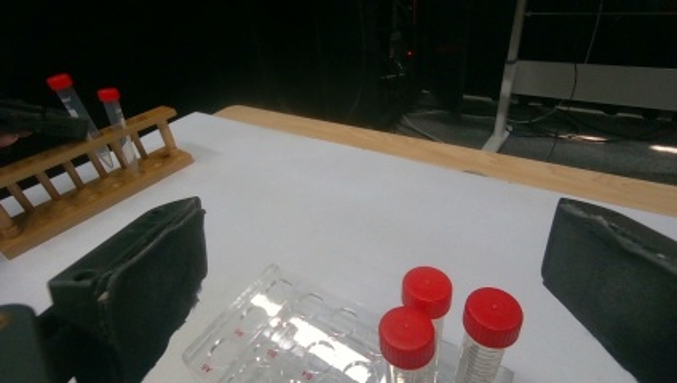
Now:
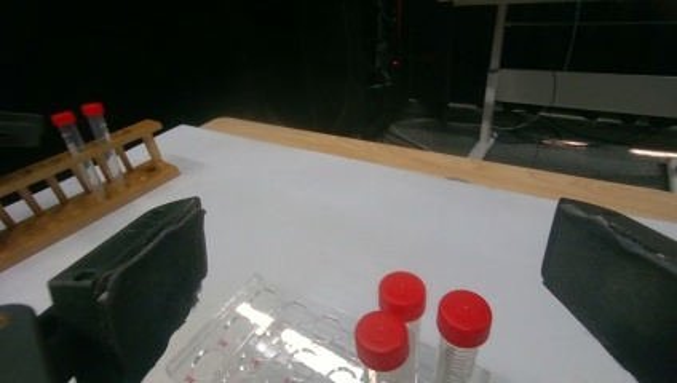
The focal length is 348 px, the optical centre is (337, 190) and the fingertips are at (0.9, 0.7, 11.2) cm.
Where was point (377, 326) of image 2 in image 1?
[403, 323]
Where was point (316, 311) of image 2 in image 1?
[333, 304]
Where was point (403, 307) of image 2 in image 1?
[428, 303]
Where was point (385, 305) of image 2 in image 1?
[410, 301]
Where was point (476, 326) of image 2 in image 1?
[506, 326]
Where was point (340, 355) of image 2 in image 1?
[357, 348]
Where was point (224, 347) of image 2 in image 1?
[240, 336]
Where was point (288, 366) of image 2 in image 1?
[304, 358]
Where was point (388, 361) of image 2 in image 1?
[413, 359]
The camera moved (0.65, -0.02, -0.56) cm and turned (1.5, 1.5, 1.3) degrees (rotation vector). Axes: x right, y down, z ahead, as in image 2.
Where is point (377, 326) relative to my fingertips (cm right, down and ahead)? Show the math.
Same point in image 1: (403, 323)
Lens distortion: small
With the camera's turn undone = (403, 323) rotated by (-1.5, -1.5, -1.3) degrees = (397, 331)
Disparity in x = 397 - 377 = 20 px
Pixels from centre = 397 - 337 = 60 px
Depth = (focal length * move right - pixels from centre * move ahead) / disparity = (348 * 0.65 - 60 * (-0.56)) / 20 = (226.2 - (-33.6)) / 20 = 259.8 / 20 = 13.0 cm
Right of the camera = (x - centre x) * depth / focal length = (377 - 337) * 13.0 / 348 = 1.5 cm
Down from the camera = (y - centre y) * depth / focal length = (326 - 190) * 13.0 / 348 = 5.1 cm
Offset = (right, down, depth) - fingertips = (1.5, 5.1, 13.0) - (0.9, 0.7, 11.2) = (0.6, 4.4, 1.8) cm
Would closing now pinch that exact spot? no
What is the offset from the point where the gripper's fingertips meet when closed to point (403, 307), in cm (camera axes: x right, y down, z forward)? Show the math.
Same point in image 1: (428, 303)
Lens distortion: small
With the camera's turn undone = (428, 303) rotated by (-1.5, -1.5, -1.3) degrees = (422, 310)
Disparity in x = 422 - 403 = 19 px
Pixels from centre = 422 - 337 = 85 px
Depth = (focal length * move right - pixels from centre * move ahead) / disparity = (348 * 0.65 - 85 * (-0.56)) / 19 = (226.2 - (-47.6)) / 19 = 273.8 / 19 = 14.4 cm
Right of the camera = (x - centre x) * depth / focal length = (403 - 337) * 14.4 / 348 = 2.7 cm
Down from the camera = (y - centre y) * depth / focal length = (307 - 190) * 14.4 / 348 = 4.8 cm
Offset = (right, down, depth) - fingertips = (2.7, 4.8, 14.4) - (0.9, 0.7, 11.2) = (1.8, 4.1, 3.2) cm
Would closing now pinch that exact spot? no
